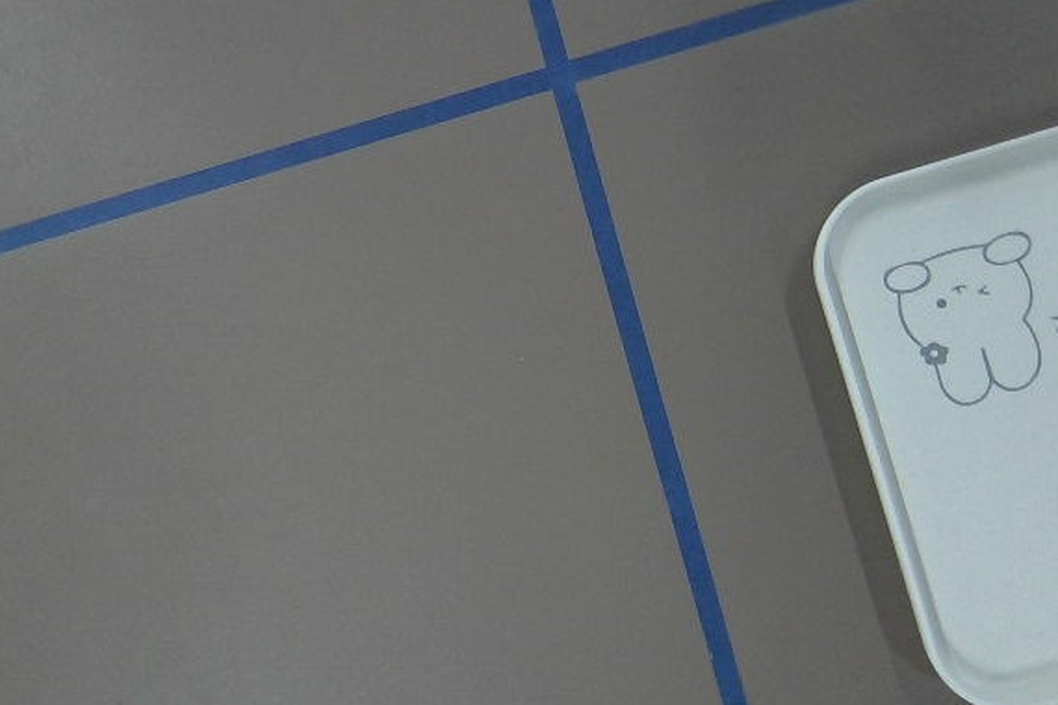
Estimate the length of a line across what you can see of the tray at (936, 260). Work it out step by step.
True size ≈ 20.1 cm
Edge pixels: (936, 164), (936, 668)
Size in pixels = 668 − 164 = 504 px
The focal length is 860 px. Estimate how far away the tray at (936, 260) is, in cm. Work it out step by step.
Distance = focal length × true size ÷ size in pixels = 860 × 20.1 ÷ 504 = 34.3 cm
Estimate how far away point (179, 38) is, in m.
0.38
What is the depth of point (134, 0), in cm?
37.7
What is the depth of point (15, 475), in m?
0.38
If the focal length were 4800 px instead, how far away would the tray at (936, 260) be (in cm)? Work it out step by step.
Distance = focal length × true size ÷ size in pixels = 4800 × 20.1 ÷ 504 = 191.4 cm
